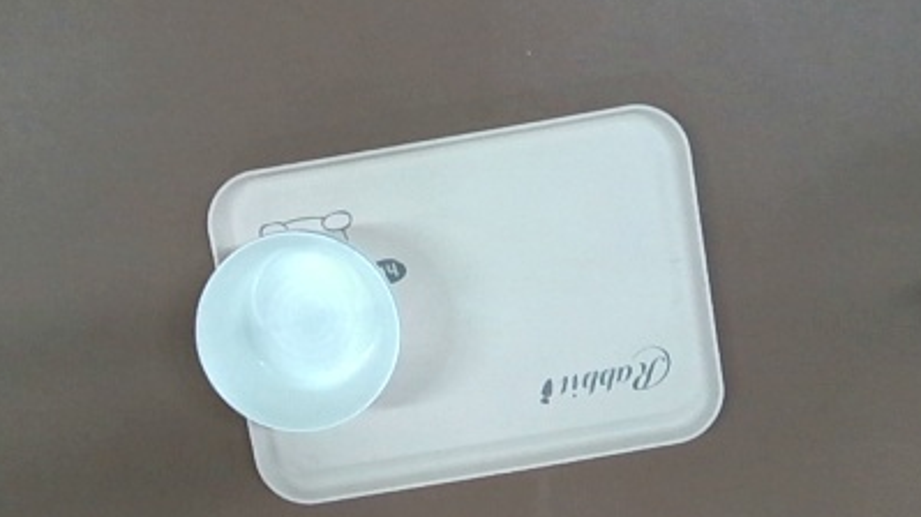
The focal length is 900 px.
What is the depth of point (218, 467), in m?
0.590
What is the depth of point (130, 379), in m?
0.583
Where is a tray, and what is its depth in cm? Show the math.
Position in the image: (538, 252)
Endpoints: (440, 141), (497, 470)
Size in pixels = √((497 - 440)² + (470 - 141)²) = 334 px
Real size ≈ 21.9 cm
Depth = focal length · real size / size in pixels = 900 · 21.9 / 334 = 59.0 cm
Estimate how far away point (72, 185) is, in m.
0.569
